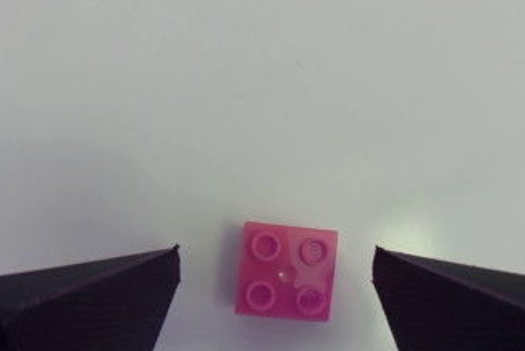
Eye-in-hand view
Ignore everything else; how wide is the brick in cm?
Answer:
3.1
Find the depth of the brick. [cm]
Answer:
11.4
